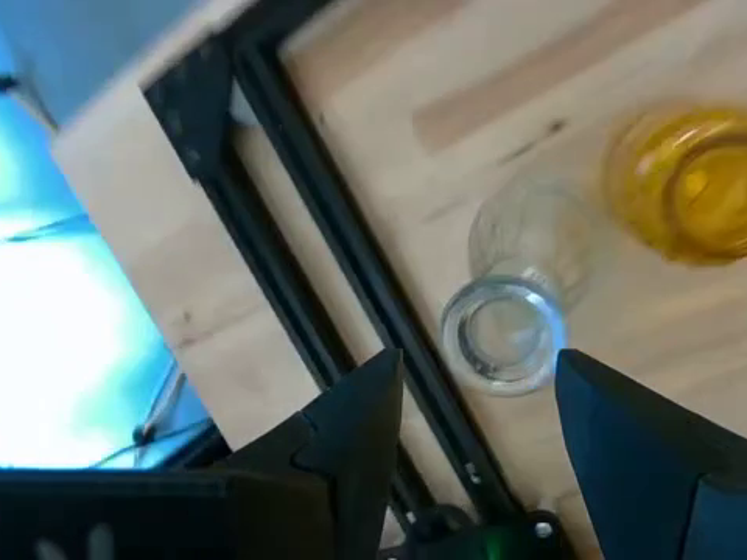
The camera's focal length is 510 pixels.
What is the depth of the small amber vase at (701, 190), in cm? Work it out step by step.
Actual size ≈ 4.9 cm
Opposite edges: (701, 106), (701, 263)
Size in the image = 263 − 106 = 157 px
Depth = focal length × actual size ÷ size in the image = 510 × 4.9 ÷ 157 = 15.9 cm
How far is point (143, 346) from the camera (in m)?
1.499
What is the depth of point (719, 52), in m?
0.224
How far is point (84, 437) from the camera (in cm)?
169.3
